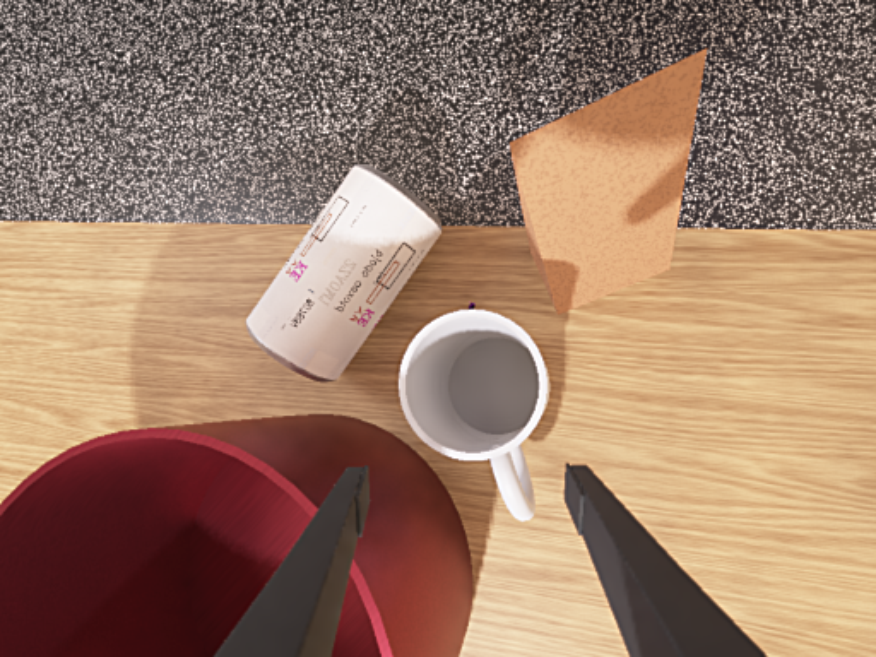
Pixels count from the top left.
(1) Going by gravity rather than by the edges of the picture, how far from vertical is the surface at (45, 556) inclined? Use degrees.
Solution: 0°
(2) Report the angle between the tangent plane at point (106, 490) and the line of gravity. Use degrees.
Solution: 0°
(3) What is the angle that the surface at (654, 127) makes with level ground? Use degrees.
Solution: 74°
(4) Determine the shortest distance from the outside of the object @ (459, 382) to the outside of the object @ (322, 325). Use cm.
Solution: 4.6 cm
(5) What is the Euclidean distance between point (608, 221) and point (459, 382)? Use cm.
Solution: 13.5 cm
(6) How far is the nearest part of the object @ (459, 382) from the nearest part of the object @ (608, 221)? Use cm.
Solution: 2.5 cm
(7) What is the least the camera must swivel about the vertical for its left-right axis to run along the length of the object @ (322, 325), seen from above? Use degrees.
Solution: 53°
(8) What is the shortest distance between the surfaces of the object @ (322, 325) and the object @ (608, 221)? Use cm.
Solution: 5.2 cm
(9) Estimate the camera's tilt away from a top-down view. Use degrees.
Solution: 15°
